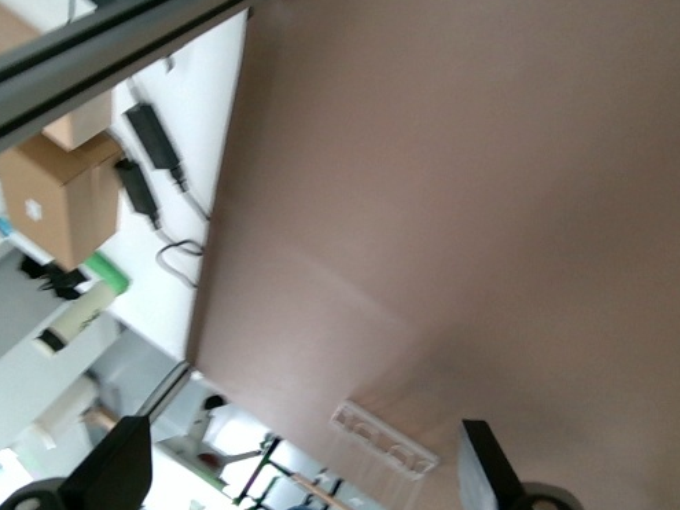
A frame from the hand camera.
Give me the depth of pixel (8, 4). Reply in plain English. Answer: About 81.9 cm.
Depth of pixel (165, 164) from the viewer? Reply in plain English. Answer: Close to 88.4 cm.
Given 200 cm, is pixel (15, 18) nearer the camera than that? Answer: yes
the depth at pixel (305, 305)? Reply in plain English. Answer: About 98.1 cm from the camera.
Please compare pixel (557, 380) and pixel (588, 272) and say which is nearer to the camera. Reply in plain English. Answer: pixel (588, 272)
